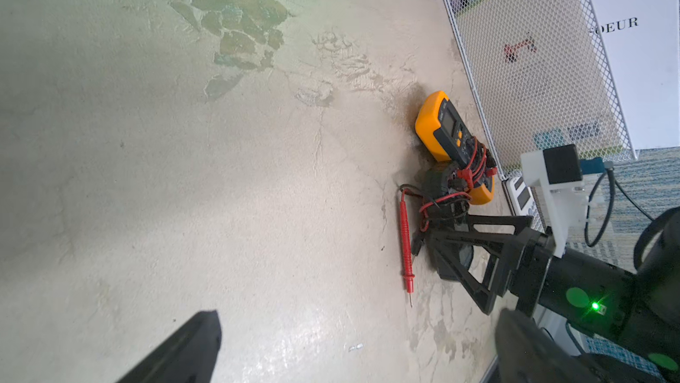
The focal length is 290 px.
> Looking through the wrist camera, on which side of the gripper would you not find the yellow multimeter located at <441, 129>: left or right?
Left.
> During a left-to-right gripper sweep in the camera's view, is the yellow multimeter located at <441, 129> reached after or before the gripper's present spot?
After.
